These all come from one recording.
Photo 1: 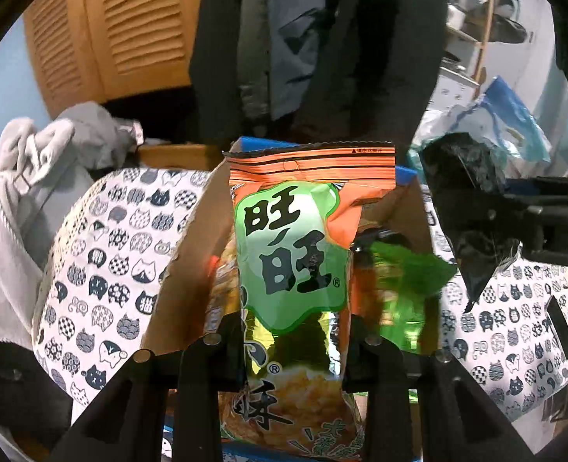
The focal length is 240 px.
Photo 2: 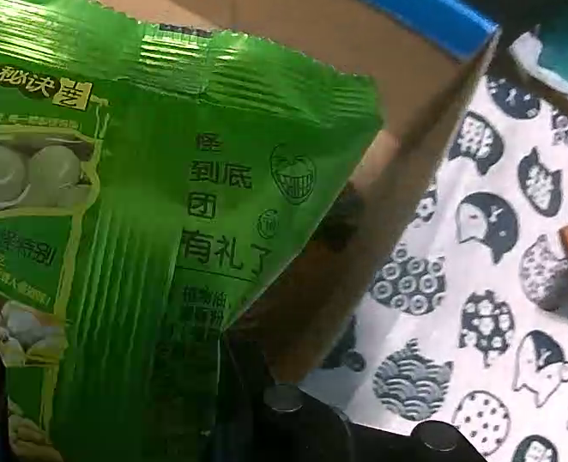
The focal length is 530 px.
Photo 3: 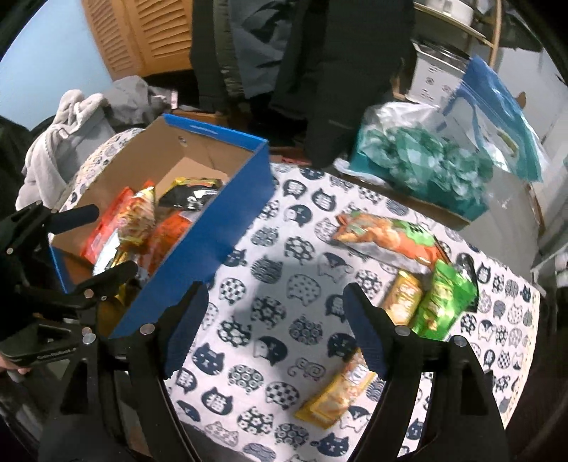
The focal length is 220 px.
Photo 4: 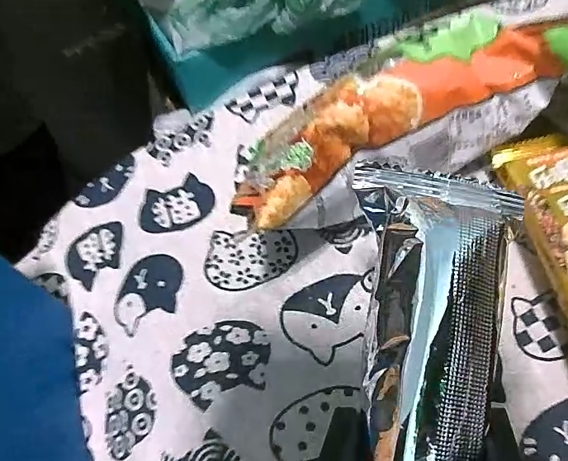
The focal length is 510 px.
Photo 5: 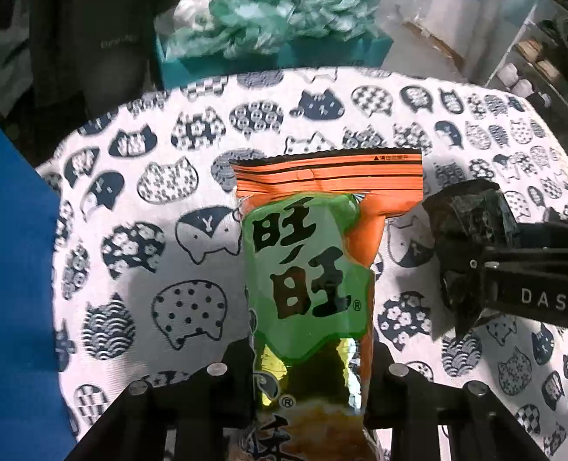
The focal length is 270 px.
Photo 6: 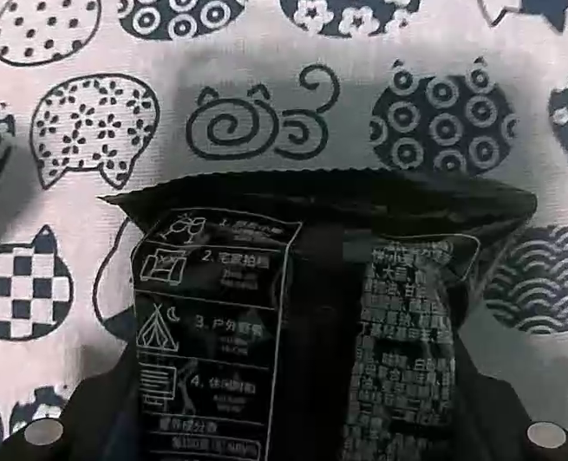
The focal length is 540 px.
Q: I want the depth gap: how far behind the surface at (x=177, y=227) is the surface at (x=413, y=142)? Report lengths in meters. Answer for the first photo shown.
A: around 0.148 m
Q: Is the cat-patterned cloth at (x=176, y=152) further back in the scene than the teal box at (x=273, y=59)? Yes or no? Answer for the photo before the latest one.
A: no
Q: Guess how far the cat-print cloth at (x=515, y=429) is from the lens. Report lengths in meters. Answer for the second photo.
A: around 0.255 m
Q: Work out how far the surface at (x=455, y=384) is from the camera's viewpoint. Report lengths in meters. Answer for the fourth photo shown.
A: around 0.098 m
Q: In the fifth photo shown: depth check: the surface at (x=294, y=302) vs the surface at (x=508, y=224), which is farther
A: the surface at (x=508, y=224)
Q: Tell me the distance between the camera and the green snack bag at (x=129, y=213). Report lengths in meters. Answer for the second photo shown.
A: around 0.074 m
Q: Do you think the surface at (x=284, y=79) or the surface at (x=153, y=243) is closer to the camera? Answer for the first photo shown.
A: the surface at (x=153, y=243)
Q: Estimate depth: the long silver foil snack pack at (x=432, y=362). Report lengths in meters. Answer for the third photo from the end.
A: around 0.099 m
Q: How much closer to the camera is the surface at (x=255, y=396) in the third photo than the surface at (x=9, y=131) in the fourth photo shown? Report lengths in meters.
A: 0.251 m
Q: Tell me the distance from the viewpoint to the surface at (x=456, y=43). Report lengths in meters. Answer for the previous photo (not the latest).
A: around 1.011 m
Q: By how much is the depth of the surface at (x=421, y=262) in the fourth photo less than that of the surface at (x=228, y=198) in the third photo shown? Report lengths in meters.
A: 0.118 m
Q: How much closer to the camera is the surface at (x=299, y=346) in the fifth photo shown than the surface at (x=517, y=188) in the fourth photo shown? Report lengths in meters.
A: 0.117 m
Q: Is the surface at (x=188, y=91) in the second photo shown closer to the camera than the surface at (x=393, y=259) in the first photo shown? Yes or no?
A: yes
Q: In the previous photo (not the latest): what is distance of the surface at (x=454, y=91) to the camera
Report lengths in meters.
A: around 0.230 m
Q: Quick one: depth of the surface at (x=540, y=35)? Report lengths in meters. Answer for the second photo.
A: around 0.376 m
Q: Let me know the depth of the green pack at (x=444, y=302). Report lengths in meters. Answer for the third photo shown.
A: around 0.180 m
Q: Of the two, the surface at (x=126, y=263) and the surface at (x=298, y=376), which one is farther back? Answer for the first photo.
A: the surface at (x=126, y=263)
